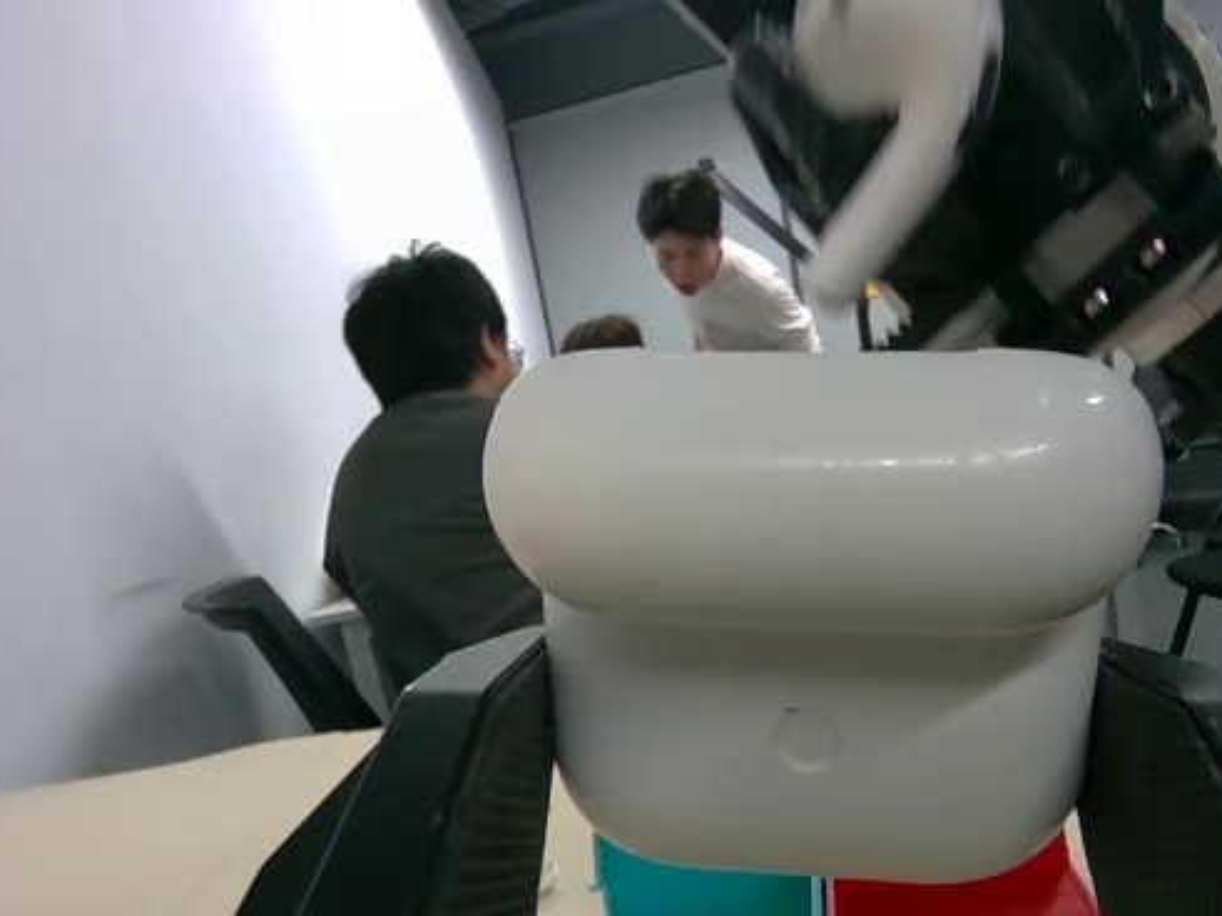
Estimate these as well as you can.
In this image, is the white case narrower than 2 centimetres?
no
